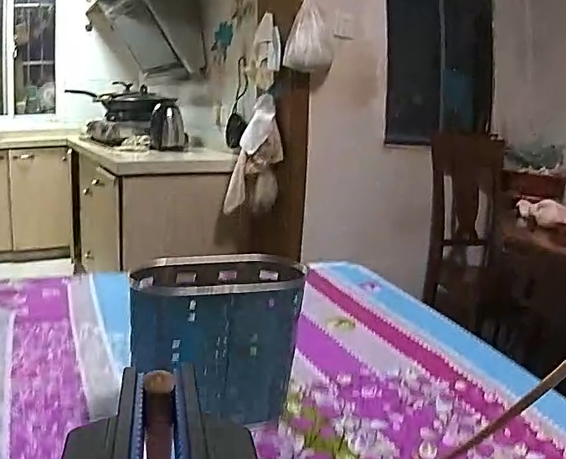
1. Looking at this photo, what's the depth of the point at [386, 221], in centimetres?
203.9
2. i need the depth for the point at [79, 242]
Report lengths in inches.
110.5
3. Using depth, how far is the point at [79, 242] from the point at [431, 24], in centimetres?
221.1
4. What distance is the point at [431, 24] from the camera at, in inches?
81.9
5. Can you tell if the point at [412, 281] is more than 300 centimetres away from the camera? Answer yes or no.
no
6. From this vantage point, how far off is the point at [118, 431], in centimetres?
8.2
